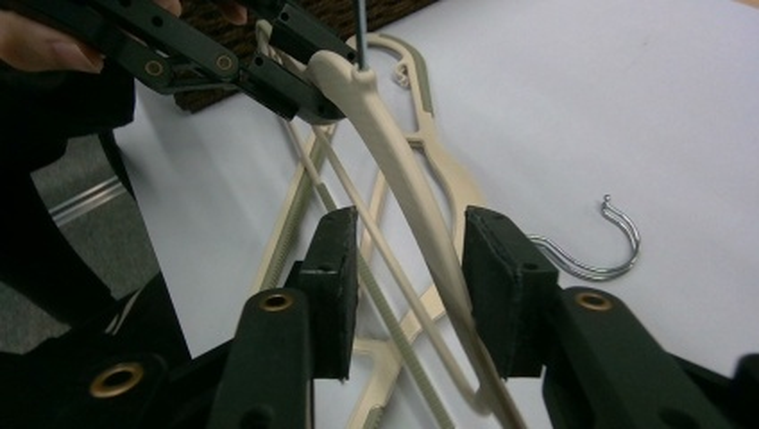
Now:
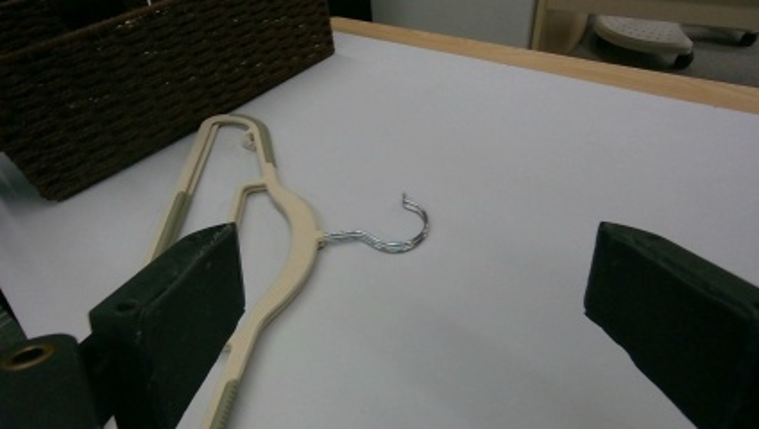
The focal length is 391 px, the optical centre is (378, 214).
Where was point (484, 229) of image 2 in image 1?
[724, 278]
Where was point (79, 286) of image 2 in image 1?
[210, 223]
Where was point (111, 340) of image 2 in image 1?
on the gripper
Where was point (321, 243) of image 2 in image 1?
hidden
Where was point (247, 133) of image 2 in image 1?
[400, 64]
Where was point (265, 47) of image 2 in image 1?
out of view
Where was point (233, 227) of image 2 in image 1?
on the gripper
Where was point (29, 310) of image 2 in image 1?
[163, 237]
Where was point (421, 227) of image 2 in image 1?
[627, 253]
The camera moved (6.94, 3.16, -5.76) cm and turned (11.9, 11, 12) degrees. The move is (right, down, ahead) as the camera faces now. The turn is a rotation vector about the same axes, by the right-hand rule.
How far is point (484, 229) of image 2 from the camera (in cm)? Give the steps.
Same point in image 1: (724, 278)
Lens distortion: small
With the camera's turn undone = (724, 278) rotated by (-11.9, -11, -12) degrees = (630, 290)
Disparity in x = 630 - 484 = 146 px
Pixels from centre = 630 - 378 = 252 px
Depth = (focal length × move right - pixels from centre × move ahead) / disparity = (391 × 6.94 - 252 × (-5.76)) / 146 = (2713.54 - (-1451.52)) / 146 = 4165.06 / 146 = 28.5 cm
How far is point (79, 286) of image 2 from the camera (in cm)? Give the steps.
Same point in image 1: (210, 223)
Lens distortion: small
With the camera's turn undone = (210, 223) rotated by (-11.9, -11, -12) degrees = (119, 361)
Disparity in y = 361 - 286 = 75 px
Pixels from centre = 361 - 214 = 147 px
Depth = (focal length × move down - pixels from centre × move ahead) / disparity = (391 × 3.16 - 147 × (-5.76)) / 75 = (1235.56 - (-846.72)) / 75 = 2082.28 / 75 = 27.8 cm
